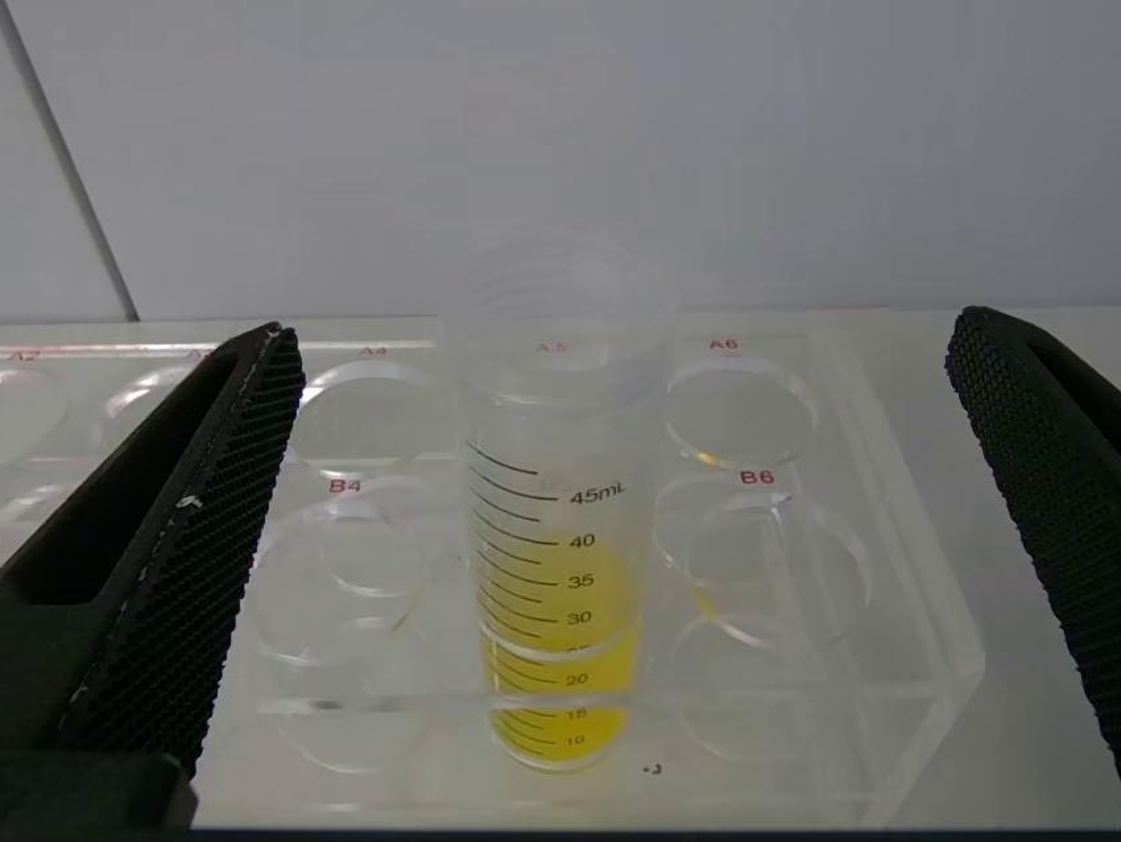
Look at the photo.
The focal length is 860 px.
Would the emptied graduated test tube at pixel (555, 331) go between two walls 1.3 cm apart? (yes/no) no
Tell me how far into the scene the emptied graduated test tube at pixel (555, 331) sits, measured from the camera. 303 mm
